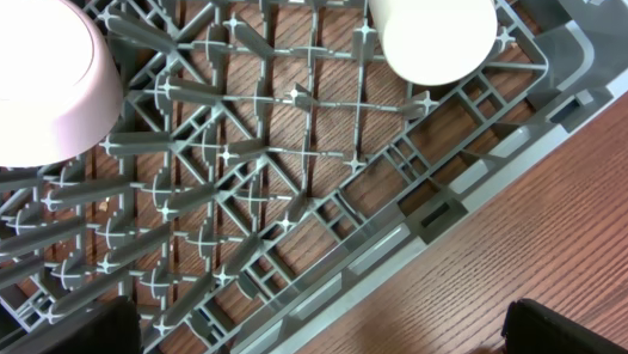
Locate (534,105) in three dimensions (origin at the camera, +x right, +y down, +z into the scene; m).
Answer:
(0.163, -0.053, 0.282)

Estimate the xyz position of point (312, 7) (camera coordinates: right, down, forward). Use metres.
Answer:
(-0.001, -0.124, 0.284)

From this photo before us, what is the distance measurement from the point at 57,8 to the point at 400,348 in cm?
35.4

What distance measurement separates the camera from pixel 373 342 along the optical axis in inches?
12.99

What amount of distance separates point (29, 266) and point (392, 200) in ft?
0.985

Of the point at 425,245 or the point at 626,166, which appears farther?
the point at 626,166

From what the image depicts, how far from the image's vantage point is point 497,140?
288mm

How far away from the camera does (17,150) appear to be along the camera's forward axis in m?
0.234

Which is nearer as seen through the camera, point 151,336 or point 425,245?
point 425,245

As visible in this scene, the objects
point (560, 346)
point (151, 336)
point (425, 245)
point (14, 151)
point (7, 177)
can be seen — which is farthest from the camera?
point (151, 336)

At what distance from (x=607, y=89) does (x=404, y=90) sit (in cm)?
13.5

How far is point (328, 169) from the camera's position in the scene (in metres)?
0.312

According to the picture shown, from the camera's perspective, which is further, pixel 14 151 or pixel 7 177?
pixel 7 177

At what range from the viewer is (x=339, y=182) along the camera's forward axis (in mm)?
312

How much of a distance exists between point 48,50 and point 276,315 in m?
0.225

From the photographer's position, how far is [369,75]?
0.993 feet

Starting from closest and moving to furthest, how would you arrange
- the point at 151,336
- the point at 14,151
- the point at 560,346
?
the point at 560,346 < the point at 14,151 < the point at 151,336

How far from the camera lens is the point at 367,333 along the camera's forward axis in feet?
1.080

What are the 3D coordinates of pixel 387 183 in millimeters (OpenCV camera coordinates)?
(59, 5, 312)

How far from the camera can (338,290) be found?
23.8cm

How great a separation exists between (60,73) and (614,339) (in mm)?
454

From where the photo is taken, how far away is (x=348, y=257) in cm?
27.0

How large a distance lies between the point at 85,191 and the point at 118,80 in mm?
81
